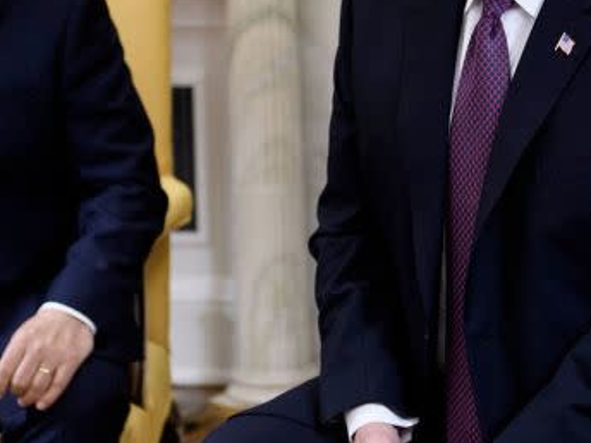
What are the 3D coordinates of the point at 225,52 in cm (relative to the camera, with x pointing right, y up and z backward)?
(-17, 40, -467)

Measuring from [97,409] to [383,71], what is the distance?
2.05 feet

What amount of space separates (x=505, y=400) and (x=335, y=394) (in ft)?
0.67

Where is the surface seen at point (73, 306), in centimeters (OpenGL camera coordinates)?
(-31, -12, -270)

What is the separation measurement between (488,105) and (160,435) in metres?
0.99

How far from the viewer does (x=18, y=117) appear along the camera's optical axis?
9.23 feet

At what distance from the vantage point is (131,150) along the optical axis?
2.83 m

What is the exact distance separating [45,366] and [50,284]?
234mm

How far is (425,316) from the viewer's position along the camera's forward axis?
2326 millimetres

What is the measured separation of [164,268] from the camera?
3073 millimetres

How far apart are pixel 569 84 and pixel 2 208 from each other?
37.1 inches

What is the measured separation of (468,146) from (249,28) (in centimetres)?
212

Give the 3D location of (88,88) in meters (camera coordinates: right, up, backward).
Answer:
(-0.30, 0.19, -2.83)

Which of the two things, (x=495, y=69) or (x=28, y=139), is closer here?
(x=495, y=69)

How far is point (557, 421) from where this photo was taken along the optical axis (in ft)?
7.12

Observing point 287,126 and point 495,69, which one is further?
point 287,126

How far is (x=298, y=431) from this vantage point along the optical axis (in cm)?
236

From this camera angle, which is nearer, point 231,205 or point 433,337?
point 433,337

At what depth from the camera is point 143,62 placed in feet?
10.5

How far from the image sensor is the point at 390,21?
2.43 m

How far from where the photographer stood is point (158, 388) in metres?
2.94

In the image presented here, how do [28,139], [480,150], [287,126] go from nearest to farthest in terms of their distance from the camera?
[480,150]
[28,139]
[287,126]

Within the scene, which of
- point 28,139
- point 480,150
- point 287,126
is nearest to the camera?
point 480,150
